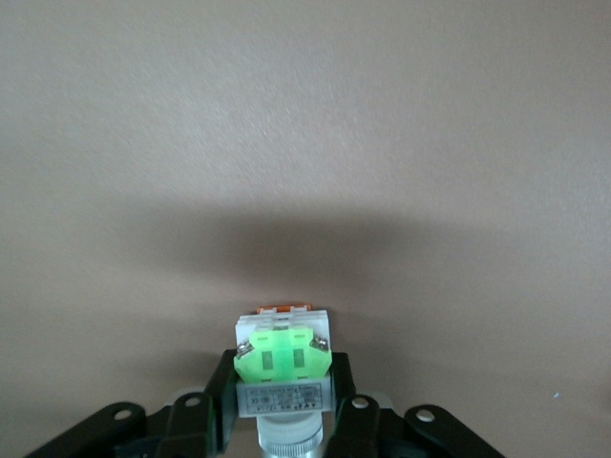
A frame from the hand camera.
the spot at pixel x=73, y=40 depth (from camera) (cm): 14.6
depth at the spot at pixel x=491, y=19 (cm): 15.0
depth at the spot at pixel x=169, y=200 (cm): 16.0
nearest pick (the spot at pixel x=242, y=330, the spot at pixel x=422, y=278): spot at pixel x=242, y=330
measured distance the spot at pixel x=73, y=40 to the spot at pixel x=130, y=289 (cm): 10.5
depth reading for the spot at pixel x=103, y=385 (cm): 17.3
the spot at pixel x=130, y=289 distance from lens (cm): 16.7
